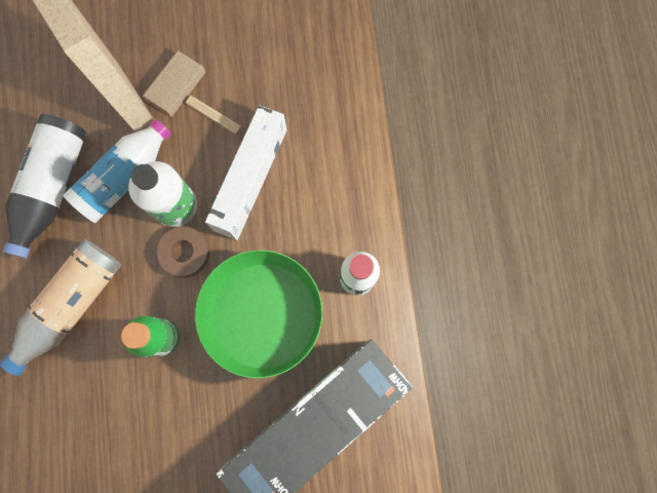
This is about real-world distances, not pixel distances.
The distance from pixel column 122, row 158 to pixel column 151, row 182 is 5 inches.
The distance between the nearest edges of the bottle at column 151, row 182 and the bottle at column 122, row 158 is 1 inch.
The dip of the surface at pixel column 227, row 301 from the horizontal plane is 0 deg.
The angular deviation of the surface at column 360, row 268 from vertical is 90 deg.
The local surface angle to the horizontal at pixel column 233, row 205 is 0 deg.
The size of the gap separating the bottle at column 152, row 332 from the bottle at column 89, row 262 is 3 inches.
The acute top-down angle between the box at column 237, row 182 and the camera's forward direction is 23 deg.
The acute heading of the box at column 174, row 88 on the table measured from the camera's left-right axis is 56 deg.
